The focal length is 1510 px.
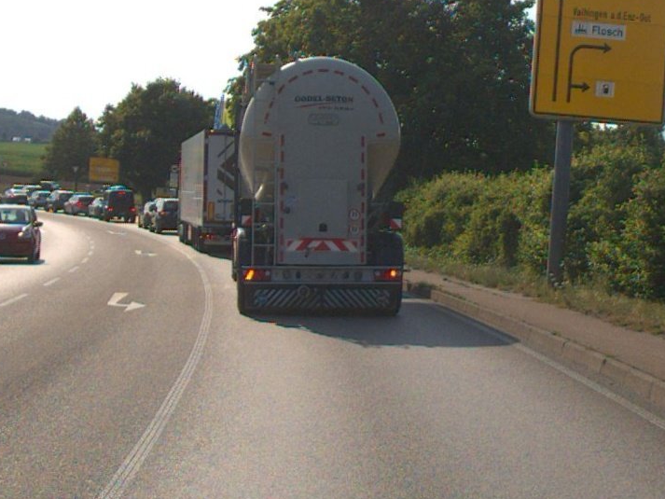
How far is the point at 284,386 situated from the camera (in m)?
13.6

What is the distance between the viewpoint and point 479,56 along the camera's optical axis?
59.9m

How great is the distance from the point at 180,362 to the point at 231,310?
846cm

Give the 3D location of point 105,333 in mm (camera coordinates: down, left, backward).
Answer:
(1010, 2875, -19289)

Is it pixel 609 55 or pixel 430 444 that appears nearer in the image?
pixel 430 444

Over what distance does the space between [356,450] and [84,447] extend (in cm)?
178

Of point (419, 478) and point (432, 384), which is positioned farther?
point (432, 384)

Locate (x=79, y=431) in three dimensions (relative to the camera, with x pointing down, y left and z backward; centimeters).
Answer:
(124, 180, -1085)

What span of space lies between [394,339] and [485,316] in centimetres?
386

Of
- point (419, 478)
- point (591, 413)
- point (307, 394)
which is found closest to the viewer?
point (419, 478)

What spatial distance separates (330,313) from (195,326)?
367cm

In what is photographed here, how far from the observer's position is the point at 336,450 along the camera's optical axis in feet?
32.6

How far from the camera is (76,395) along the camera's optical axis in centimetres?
1280

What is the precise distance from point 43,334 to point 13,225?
73.2ft

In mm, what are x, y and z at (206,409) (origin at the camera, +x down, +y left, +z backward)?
(1205, 991, -11995)

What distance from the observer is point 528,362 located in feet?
53.1

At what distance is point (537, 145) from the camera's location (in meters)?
58.6

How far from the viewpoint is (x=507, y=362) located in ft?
53.1

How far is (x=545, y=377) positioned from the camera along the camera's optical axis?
14696 mm

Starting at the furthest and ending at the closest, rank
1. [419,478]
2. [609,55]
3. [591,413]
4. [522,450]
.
[609,55] > [591,413] > [522,450] > [419,478]

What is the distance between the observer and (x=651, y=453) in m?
9.95

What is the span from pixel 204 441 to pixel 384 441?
4.06 ft
